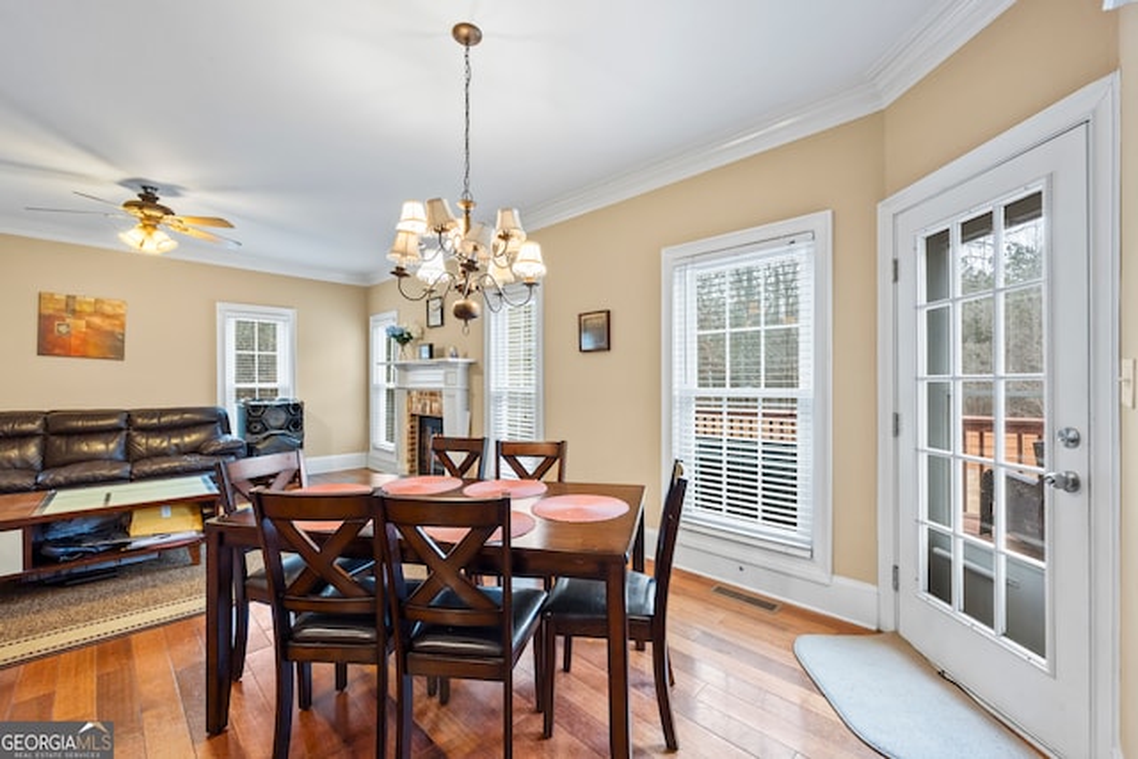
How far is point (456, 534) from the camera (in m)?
1.634
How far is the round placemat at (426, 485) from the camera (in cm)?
225.0
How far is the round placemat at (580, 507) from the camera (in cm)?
193.5
